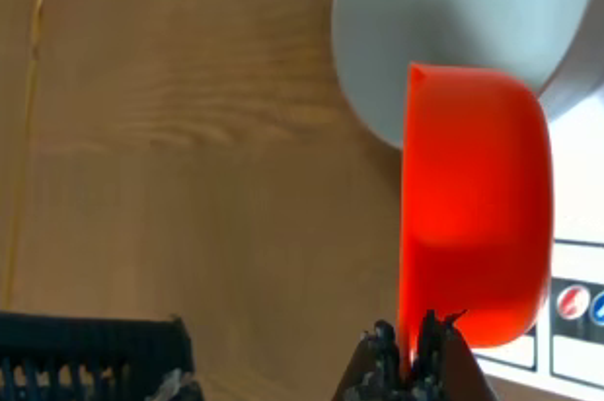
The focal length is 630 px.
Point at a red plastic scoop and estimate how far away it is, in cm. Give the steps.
Position in the image: (474, 232)
Endpoints: (401, 212), (551, 218)
Size in the image = sqrt((551 - 401)^2 + (218 - 212)^2) = 150 px
True size ≈ 2.7 cm
Distance from the camera = focal length * true size / size in the image = 630 * 2.7 / 150 = 11.3 cm
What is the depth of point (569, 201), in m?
0.244
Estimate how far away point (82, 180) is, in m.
0.663
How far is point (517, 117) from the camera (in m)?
0.119
